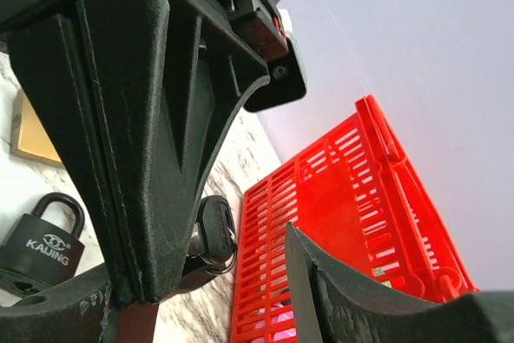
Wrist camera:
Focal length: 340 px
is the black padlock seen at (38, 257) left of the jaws Yep.
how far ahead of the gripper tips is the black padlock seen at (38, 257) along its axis Around 3.7 centimetres.
